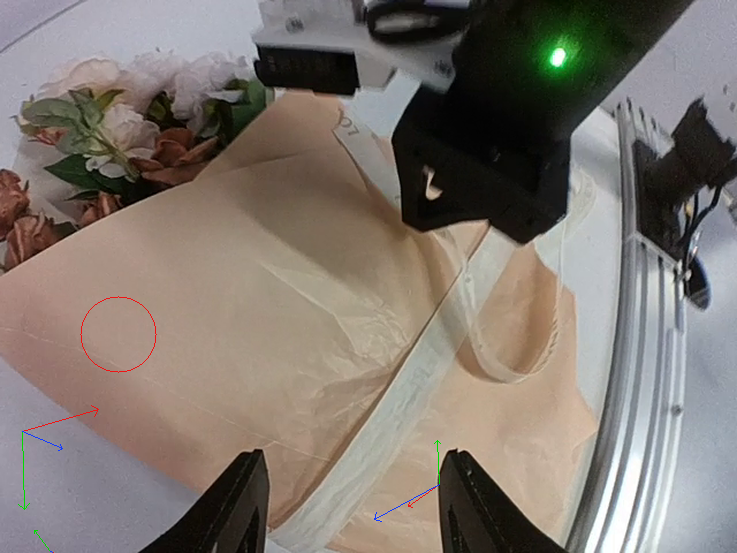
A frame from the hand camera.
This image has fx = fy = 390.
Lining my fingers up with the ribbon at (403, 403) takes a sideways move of two centimetres to the right.
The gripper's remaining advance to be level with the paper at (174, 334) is eight centimetres.
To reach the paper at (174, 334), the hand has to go left.
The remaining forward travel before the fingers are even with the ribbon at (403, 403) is eight centimetres.
